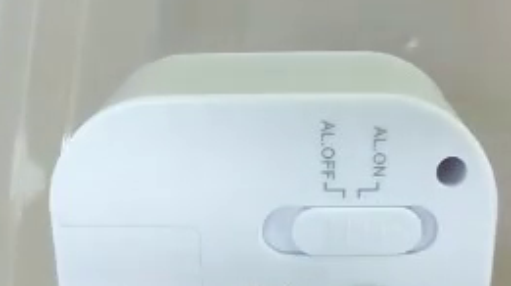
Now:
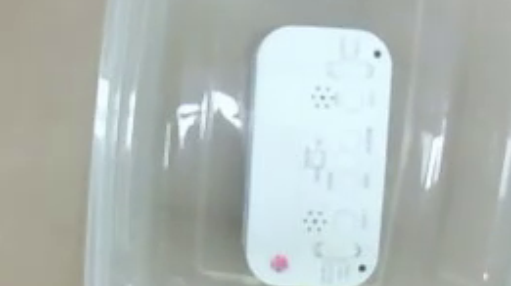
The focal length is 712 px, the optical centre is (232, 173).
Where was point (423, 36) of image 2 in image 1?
out of view
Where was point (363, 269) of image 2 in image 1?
out of view
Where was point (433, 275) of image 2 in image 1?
out of view
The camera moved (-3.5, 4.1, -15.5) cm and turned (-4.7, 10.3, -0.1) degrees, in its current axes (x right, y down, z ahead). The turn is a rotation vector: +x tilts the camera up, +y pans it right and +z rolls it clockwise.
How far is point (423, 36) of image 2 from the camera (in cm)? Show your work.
Match in image 1: out of view, so can't triangulate
Depth ≈ 40.4 cm
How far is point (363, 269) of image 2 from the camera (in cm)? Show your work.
Match in image 1: out of view, so can't triangulate
Depth ≈ 36.7 cm
